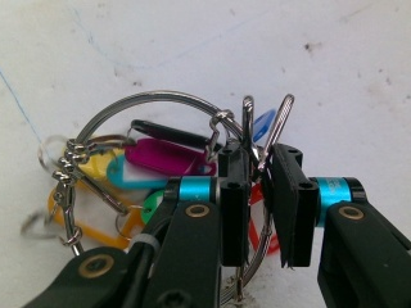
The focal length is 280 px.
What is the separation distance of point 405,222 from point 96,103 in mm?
184

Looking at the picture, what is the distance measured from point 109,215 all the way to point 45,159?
5.2cm

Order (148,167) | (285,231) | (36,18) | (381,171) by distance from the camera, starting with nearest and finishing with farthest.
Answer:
(285,231) → (148,167) → (381,171) → (36,18)

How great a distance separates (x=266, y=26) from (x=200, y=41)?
0.159 feet

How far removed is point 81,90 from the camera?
16.5 cm

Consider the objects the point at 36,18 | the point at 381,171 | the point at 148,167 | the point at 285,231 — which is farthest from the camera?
the point at 36,18

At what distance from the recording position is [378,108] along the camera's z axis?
16.7 cm

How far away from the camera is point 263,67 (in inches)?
6.89

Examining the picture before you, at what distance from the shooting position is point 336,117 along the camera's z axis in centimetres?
16.4

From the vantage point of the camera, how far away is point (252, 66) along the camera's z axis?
0.574 ft

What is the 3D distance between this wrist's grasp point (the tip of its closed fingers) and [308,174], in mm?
55

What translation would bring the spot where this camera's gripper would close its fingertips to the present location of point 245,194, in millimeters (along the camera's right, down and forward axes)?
(-9, 5, -33)

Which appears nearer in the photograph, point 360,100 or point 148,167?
point 148,167

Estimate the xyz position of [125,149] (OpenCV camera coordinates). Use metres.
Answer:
(-0.038, -0.002, 0.136)

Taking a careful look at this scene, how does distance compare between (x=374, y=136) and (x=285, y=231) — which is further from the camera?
(x=374, y=136)

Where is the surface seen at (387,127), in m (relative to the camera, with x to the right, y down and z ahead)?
(0.113, -0.016, 0.163)

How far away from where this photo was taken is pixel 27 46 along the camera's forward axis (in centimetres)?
17.5

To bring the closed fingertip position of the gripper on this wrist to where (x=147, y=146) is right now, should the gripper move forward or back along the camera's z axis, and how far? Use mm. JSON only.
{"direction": "forward", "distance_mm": 27}

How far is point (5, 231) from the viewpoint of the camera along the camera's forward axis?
5.42 inches

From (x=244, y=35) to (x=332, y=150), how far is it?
0.095 meters

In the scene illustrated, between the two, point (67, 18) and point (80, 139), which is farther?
point (67, 18)

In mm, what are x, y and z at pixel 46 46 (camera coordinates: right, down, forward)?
(-95, -65, 175)

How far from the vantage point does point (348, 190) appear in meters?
0.076

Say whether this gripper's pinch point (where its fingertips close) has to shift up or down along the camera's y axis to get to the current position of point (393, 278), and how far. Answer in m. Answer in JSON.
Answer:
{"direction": "down", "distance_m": 0.016}

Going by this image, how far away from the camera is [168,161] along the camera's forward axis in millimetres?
130

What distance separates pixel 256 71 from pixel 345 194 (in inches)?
4.63

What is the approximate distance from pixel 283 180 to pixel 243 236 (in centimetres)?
2.2
